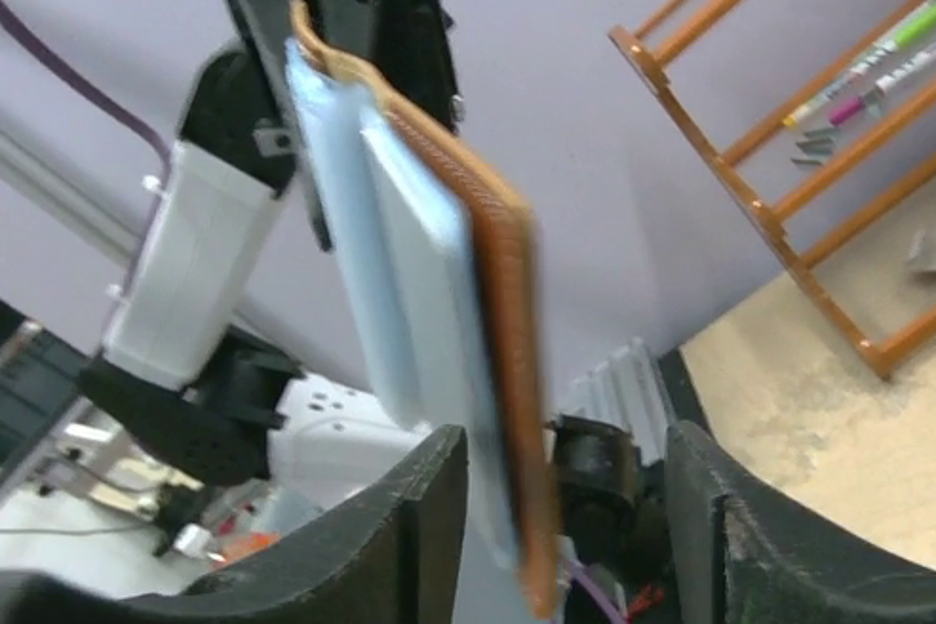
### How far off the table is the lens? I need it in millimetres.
451

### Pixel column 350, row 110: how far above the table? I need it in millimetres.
435

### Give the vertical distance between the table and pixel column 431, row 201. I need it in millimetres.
419

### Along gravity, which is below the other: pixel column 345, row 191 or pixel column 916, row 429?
pixel column 916, row 429

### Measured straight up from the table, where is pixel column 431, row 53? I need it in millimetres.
419

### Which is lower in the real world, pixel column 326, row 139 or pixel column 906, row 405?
pixel column 906, row 405

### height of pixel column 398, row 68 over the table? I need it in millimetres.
424

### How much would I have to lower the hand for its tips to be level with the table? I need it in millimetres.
370

